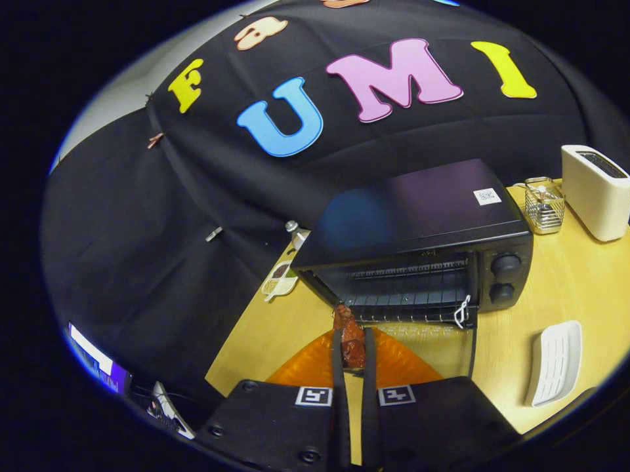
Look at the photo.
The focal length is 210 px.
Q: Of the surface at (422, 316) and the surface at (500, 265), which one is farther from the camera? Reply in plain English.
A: From the camera's viewpoint, the farther of the surface at (500, 265) and the surface at (422, 316) is the surface at (422, 316).
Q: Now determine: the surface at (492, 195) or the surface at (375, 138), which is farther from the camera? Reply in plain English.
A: Given the surface at (492, 195) and the surface at (375, 138), the farther one from the lens is the surface at (375, 138).
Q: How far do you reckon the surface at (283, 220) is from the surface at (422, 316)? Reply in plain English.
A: A straight line from the surface at (283, 220) to the surface at (422, 316) would be 0.799 m long.
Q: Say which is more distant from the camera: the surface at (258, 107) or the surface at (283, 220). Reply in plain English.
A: Between the surface at (258, 107) and the surface at (283, 220), the object deeper in the scene is the surface at (283, 220).
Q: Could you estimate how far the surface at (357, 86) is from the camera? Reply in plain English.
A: From the lens, the surface at (357, 86) is about 0.493 m away.
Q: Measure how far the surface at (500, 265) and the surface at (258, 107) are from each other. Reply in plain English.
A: In the real scene, the surface at (500, 265) and the surface at (258, 107) are separated by 0.858 m, point to point.
